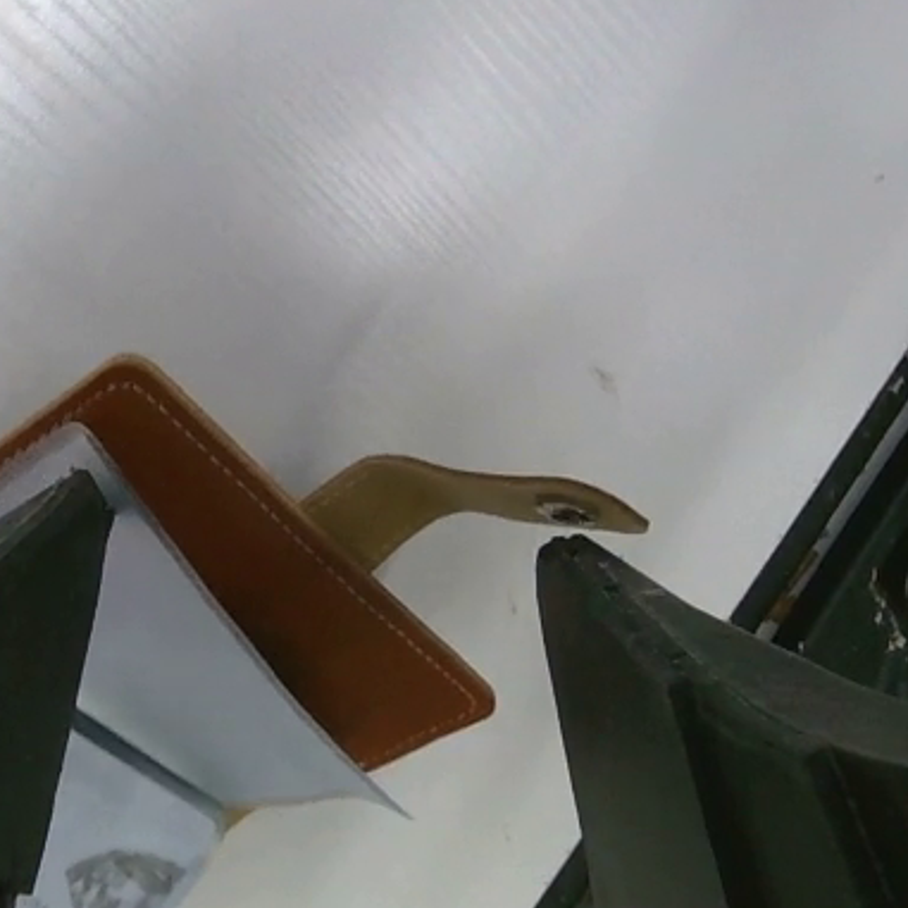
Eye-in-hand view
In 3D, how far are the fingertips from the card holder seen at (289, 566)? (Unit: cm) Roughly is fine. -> 1 centimeter away.
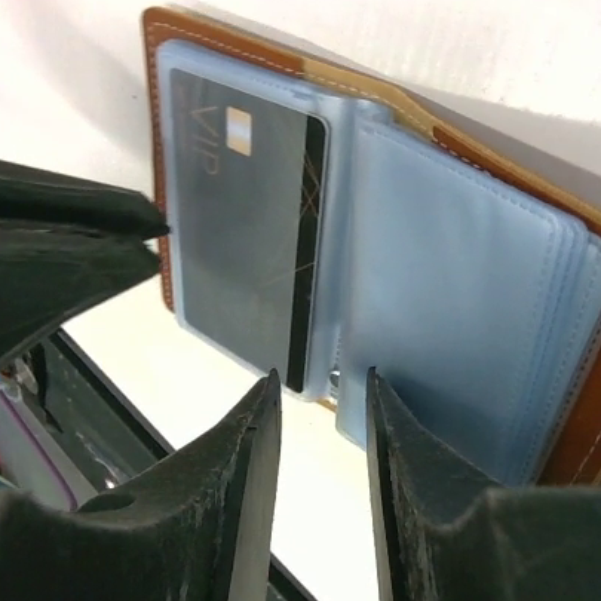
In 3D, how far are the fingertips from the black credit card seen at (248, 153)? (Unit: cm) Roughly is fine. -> 6 centimeters away.
